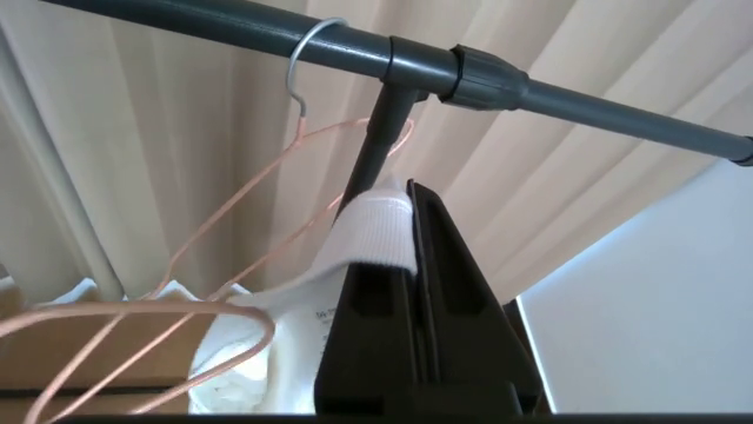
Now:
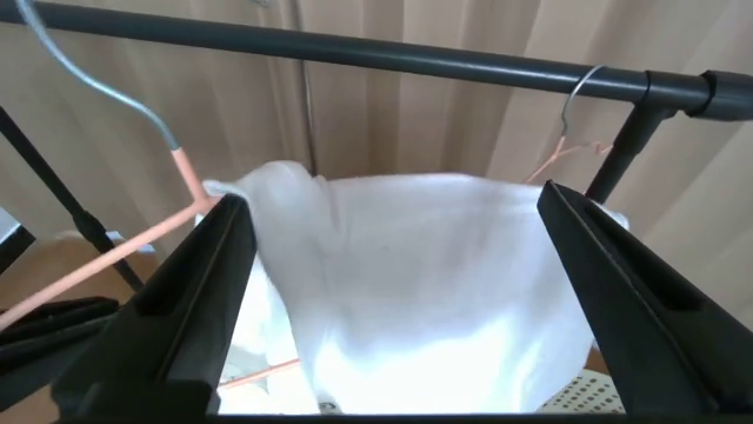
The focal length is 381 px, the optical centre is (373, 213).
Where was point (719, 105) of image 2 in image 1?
[467, 90]
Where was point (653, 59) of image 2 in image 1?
[438, 28]
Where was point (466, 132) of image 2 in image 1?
[253, 94]
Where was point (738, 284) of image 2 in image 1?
[508, 237]
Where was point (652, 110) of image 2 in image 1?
[401, 90]
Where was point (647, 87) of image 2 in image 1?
[390, 59]
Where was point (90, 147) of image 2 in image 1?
out of view
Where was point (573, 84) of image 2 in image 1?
[294, 44]
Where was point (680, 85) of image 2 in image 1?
[427, 60]
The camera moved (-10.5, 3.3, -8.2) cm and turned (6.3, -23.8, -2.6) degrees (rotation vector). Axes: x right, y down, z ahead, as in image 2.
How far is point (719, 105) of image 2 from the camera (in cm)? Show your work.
In image 1: (467, 90)
Lens distortion: too large to triangulate
Depth ≈ 26.5 cm
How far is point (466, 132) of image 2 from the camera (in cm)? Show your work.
In image 1: (253, 94)
Lens distortion: small
With the camera's turn undone = (253, 94) rotated by (-6.3, 23.8, 2.6) degrees = (420, 141)
Shift in x = 420 − 466 = -46 px
Pixels from centre = 420 − 373 = 47 px
Depth = (focal length × move right − pixels from centre × move ahead) / shift = (381 × (-10.5) − 47 × (-8.2)) / (-46) = (-4000.5 − (-385.4)) / (-46) = -3615.1 / (-46) = 78.6 cm
